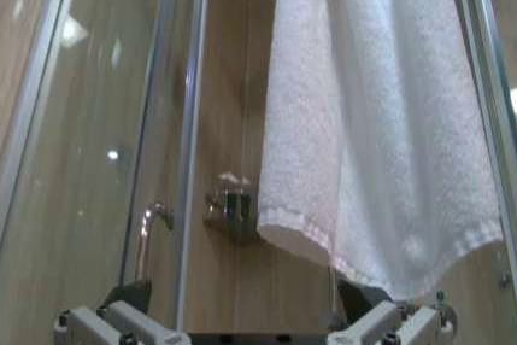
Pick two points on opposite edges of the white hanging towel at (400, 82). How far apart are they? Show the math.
Real span ≈ 20.5 cm
Edge pixels: (268, 82), (473, 82)
Span in pixels = 473 − 268 = 205 px
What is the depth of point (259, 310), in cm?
134.7
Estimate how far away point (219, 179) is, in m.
1.432
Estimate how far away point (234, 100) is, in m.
1.592
